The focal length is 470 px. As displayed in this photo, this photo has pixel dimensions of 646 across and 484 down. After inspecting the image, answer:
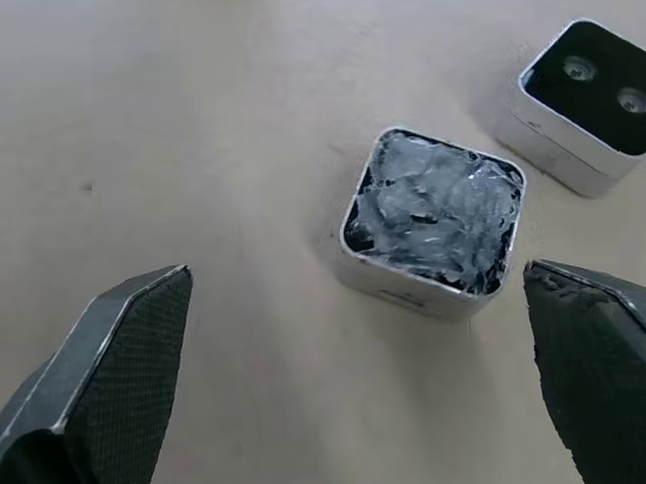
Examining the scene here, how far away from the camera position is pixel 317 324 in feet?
0.409

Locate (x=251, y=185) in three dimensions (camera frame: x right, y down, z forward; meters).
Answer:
(-0.022, -0.018, 0.143)

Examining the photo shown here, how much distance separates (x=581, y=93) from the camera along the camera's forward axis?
0.144 metres

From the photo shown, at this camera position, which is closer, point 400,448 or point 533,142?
point 400,448

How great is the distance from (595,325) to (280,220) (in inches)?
3.42

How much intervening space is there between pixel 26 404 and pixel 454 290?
0.090m

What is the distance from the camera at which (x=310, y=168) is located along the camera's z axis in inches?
5.76

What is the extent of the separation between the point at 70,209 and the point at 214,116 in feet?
0.175

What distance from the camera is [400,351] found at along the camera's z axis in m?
0.122

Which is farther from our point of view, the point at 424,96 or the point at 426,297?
the point at 424,96

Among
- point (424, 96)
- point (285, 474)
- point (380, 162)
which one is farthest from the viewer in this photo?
point (424, 96)

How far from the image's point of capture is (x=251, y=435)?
10.9cm

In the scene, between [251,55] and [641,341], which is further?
[251,55]

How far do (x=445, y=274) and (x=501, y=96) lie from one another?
0.272ft

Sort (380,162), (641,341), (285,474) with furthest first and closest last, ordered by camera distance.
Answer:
(380,162), (285,474), (641,341)

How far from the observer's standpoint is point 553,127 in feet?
0.468

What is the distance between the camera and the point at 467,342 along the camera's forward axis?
0.122m

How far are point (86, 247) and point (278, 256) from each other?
0.178 ft

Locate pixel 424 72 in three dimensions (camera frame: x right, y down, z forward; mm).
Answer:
(36, -61, 167)

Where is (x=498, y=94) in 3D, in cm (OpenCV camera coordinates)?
(6.1, -5.2, 16.5)

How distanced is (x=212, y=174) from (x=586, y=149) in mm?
113

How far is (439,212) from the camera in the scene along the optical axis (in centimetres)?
12.2

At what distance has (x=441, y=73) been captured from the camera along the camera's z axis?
0.167m
